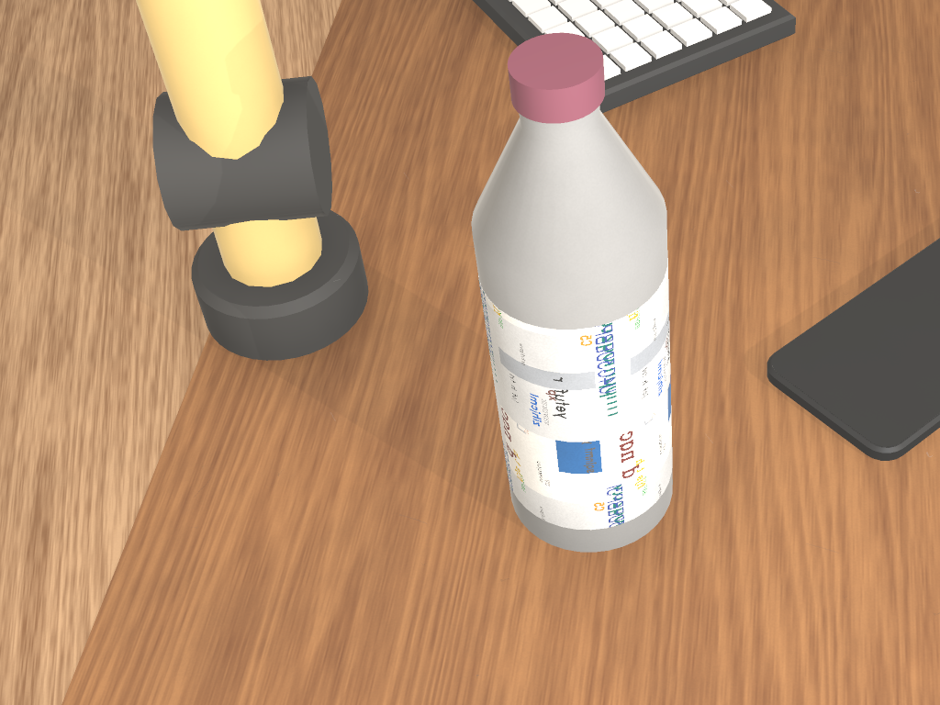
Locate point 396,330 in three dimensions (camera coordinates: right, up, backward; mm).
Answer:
(-34, 10, -698)

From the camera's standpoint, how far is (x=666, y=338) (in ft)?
1.782

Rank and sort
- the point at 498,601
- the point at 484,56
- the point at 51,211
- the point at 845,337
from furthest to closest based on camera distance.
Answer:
the point at 484,56
the point at 51,211
the point at 845,337
the point at 498,601

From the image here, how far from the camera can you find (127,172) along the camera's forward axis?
2.640ft

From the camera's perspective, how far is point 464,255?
728 mm

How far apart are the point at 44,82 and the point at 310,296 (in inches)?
11.77

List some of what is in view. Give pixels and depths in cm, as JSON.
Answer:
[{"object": "bottle", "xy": [576, 307], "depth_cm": 50.0}]

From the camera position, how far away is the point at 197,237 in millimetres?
761

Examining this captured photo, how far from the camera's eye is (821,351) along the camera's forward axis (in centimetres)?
64.8

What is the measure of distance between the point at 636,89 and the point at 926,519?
0.984ft

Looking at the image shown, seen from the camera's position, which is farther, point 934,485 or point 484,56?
point 484,56

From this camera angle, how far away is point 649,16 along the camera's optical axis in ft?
2.688

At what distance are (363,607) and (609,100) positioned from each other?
1.064 ft

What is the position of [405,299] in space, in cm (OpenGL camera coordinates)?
(-3.1, 2.5, -71.1)

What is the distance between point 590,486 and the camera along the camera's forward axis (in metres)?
0.568

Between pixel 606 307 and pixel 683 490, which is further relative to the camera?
pixel 683 490

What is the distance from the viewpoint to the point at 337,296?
678mm

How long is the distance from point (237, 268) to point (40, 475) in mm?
126
